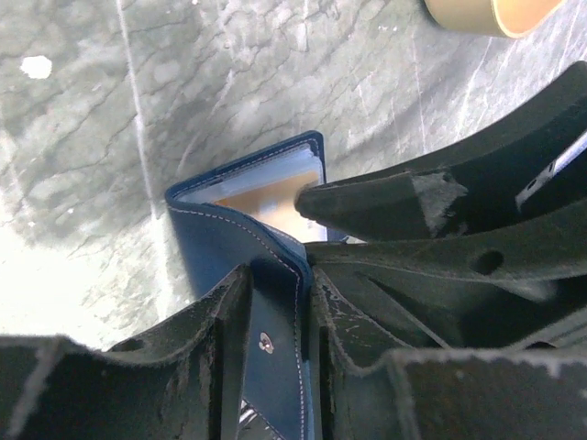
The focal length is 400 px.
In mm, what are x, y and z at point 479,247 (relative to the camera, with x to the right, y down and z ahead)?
(55, 8, 117)

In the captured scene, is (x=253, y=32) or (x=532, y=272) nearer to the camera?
(x=532, y=272)

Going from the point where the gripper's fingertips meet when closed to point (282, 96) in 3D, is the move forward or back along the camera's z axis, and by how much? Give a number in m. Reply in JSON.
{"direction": "forward", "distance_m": 0.027}

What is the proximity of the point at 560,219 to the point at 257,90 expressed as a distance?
12.0 cm

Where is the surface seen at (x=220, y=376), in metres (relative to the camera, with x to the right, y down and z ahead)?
(-0.016, 0.034, 0.086)

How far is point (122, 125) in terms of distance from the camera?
0.459 feet

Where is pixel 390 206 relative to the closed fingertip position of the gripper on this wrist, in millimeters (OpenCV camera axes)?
(46, -24, 17)

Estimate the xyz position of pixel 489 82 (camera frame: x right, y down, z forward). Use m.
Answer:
(0.137, -0.097, 0.276)

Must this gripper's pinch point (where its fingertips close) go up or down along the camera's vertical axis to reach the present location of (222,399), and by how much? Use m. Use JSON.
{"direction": "down", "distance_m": 0.022}

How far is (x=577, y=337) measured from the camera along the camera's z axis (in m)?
0.111

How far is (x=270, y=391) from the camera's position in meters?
0.152

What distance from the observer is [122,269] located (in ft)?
0.535

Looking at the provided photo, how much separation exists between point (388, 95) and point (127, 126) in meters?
0.140

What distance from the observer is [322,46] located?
0.177m

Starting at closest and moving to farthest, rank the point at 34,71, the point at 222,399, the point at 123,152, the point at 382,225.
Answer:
the point at 222,399, the point at 34,71, the point at 123,152, the point at 382,225

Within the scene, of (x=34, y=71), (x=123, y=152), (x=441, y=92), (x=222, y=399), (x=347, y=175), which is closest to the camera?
(x=222, y=399)

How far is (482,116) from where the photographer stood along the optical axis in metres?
0.290

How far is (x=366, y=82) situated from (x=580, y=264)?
13.9 centimetres

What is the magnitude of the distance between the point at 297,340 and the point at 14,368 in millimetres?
108

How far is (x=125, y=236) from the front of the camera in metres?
0.158

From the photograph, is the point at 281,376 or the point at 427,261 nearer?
the point at 427,261

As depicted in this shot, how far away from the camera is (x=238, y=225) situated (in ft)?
0.473

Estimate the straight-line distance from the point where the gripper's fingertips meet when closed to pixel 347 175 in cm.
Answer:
9.4

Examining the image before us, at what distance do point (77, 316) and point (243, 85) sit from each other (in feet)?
0.380

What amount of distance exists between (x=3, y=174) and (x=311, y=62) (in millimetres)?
126

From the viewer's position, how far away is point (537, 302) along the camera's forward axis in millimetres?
116

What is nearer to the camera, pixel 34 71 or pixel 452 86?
pixel 34 71
